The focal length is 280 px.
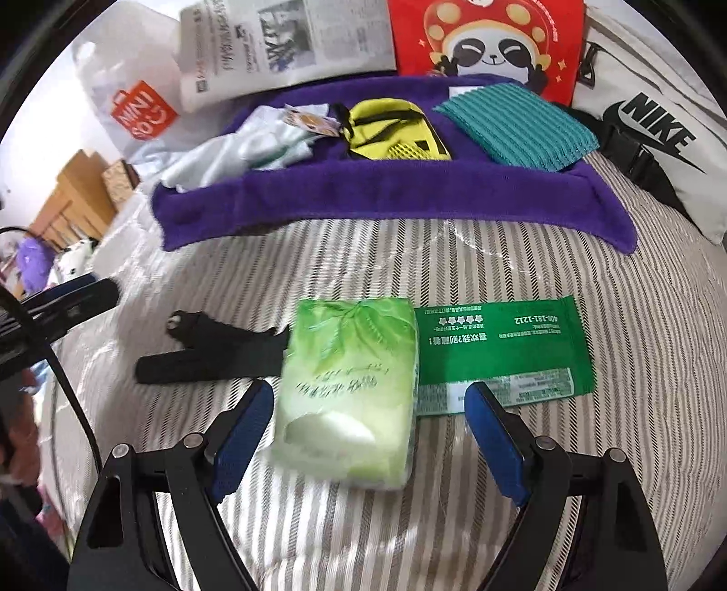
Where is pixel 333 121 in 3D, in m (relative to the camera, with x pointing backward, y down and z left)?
(-0.238, -0.192, 0.037)

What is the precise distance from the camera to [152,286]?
0.612ft

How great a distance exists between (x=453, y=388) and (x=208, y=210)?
0.206 meters

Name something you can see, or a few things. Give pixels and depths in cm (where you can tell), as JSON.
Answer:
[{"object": "purple towel", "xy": [386, 191], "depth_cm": 15.7}, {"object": "green tissue pack", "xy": [350, 391], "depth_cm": 9.4}, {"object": "striped bedcover", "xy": [624, 402]}, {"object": "flat green sachet", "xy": [505, 350], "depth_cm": 12.1}, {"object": "black strap", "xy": [209, 355], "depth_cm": 14.4}]

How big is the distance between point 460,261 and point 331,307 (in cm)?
8.0

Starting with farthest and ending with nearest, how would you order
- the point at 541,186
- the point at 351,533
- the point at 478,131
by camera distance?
the point at 478,131
the point at 541,186
the point at 351,533

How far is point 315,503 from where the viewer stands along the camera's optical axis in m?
0.100

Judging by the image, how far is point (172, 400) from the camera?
5.28 inches

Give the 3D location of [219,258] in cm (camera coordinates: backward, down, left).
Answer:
(-18.3, -3.7, 11.1)

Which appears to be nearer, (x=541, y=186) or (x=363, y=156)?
(x=541, y=186)

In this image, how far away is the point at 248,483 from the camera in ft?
0.350

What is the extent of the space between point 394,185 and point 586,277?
131 mm

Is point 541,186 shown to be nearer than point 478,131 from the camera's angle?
Yes

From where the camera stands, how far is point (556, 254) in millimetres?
142

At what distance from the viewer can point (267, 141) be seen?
18.8 cm

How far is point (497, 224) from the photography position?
15.8 cm

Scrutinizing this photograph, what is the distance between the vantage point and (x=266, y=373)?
13.4cm

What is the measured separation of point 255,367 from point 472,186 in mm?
159
